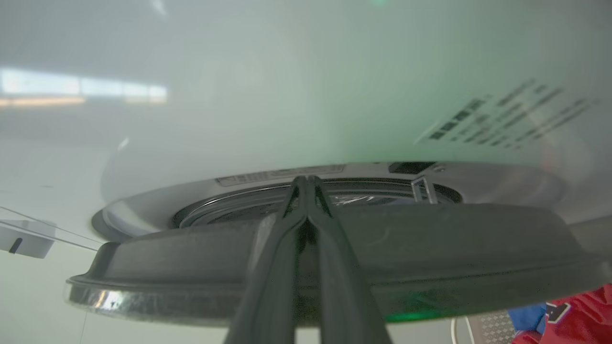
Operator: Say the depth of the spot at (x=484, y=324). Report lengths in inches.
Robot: 18.2in.
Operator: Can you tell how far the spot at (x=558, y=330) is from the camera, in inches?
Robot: 12.1in.
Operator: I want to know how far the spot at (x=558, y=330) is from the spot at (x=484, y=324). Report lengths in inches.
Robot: 6.9in.
